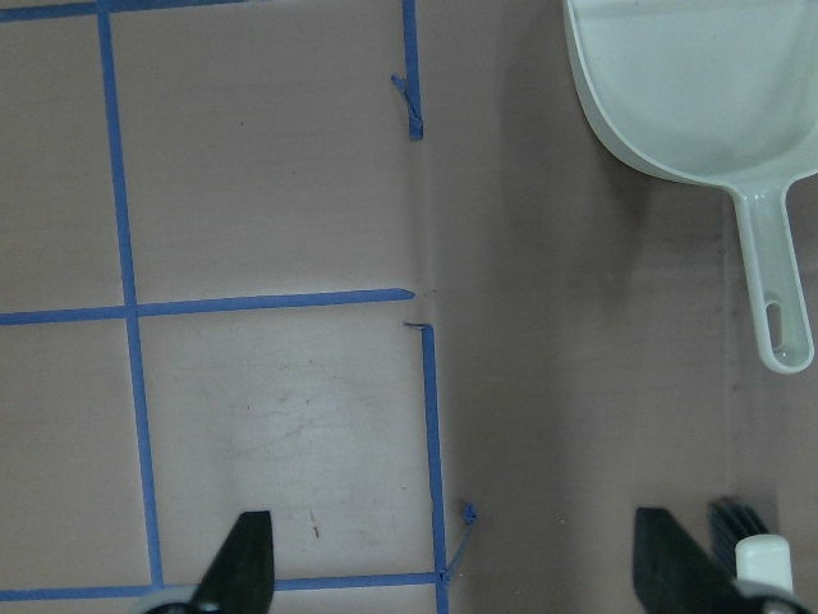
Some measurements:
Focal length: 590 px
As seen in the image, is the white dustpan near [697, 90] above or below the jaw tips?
Above
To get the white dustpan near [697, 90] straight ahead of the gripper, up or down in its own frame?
Up
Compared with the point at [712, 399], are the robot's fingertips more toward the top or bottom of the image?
Bottom
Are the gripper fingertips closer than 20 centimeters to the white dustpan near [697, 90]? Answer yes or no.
No
